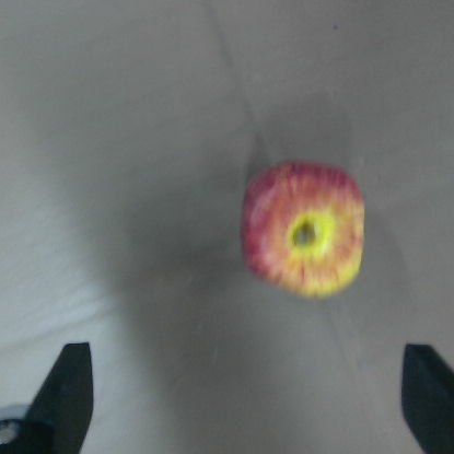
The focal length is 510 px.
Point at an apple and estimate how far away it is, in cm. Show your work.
Location: (302, 234)
Endpoints: (303, 162), (303, 294)
Size in the image = 294 - 162 = 132 px
Actual size ≈ 7.3 cm
Distance = focal length * actual size / size in the image = 510 * 7.3 / 132 = 28.2 cm
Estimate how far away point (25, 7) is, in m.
0.317
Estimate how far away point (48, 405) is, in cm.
11.4
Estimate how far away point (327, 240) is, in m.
0.268
